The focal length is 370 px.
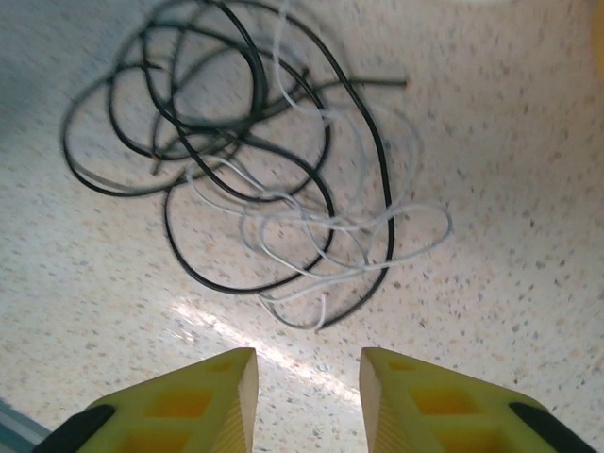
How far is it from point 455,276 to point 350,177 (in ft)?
0.25

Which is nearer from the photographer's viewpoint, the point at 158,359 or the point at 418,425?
the point at 418,425

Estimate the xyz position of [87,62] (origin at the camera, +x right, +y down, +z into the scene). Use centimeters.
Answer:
(-13.4, -10.4, 22.7)

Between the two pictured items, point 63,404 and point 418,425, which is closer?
point 418,425

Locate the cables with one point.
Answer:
(269, 189)

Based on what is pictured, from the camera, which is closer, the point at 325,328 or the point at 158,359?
the point at 325,328

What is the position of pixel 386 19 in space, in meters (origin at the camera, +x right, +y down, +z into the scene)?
(0.043, -0.110, 0.192)

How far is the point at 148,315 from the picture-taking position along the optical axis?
0.742ft

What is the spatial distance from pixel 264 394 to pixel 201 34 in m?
0.21

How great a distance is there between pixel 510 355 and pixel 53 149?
0.965ft

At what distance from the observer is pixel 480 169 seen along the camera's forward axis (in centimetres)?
18.6

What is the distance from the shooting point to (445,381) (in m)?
0.07

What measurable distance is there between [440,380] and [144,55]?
23.1cm

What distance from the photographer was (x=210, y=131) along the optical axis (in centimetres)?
21.0

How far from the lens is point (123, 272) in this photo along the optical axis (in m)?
0.23

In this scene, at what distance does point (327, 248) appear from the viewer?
0.665 feet

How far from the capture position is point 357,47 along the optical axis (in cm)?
19.5

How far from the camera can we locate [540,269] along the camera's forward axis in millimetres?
183
